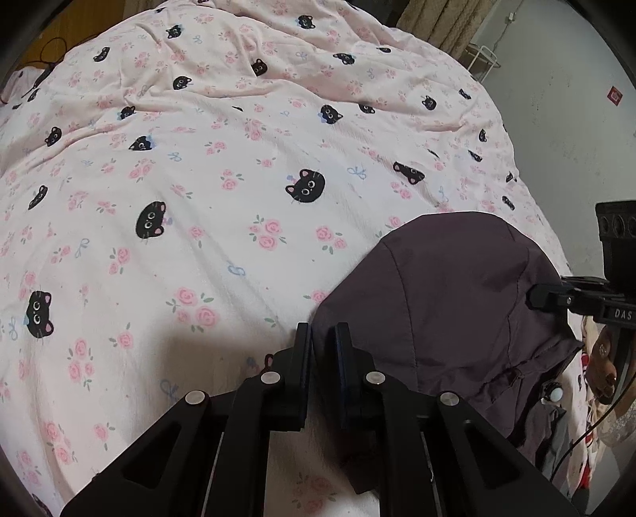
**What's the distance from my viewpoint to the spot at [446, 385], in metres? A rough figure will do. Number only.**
0.12

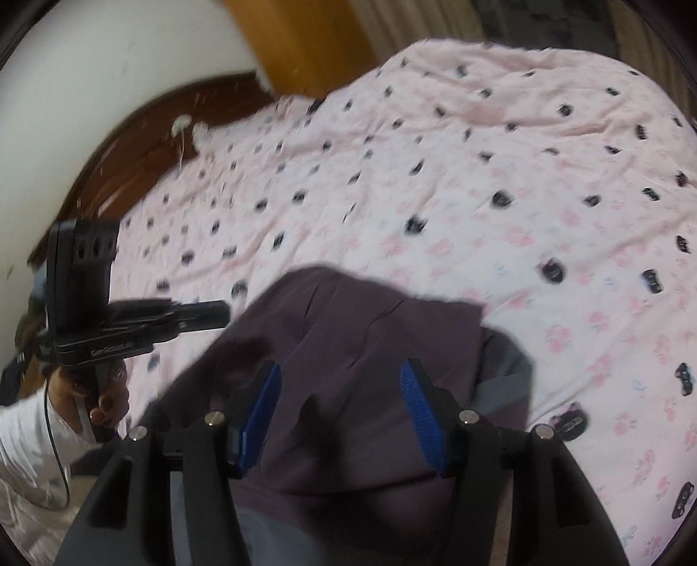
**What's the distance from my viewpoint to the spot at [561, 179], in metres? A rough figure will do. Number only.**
0.27

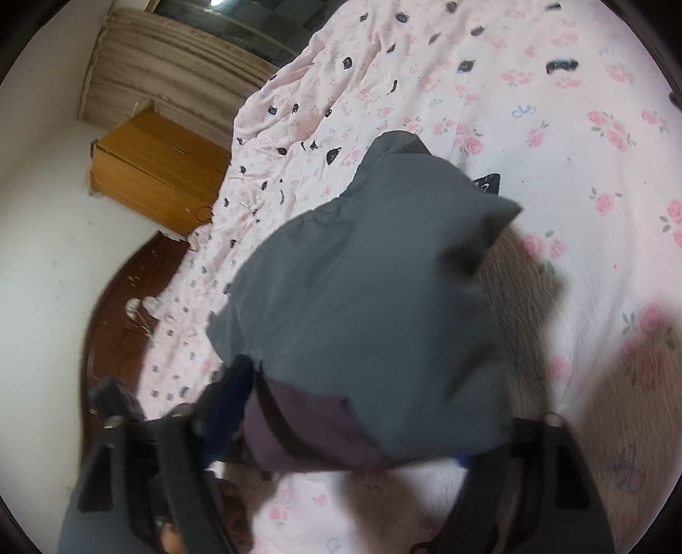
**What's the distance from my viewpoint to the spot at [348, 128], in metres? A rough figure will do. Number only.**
0.33

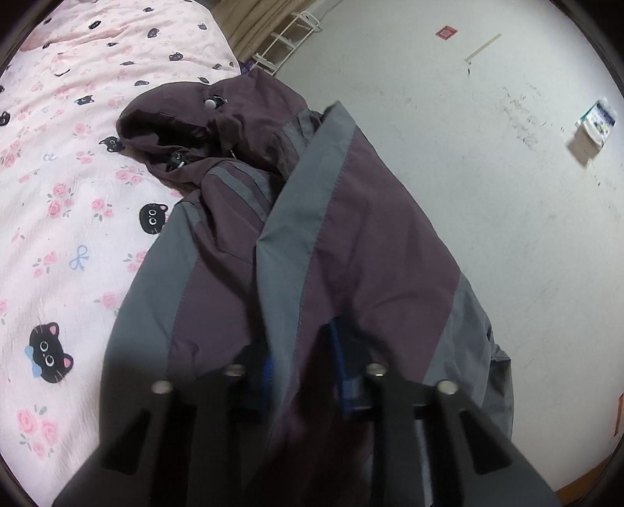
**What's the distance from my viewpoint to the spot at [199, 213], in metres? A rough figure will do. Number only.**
0.15

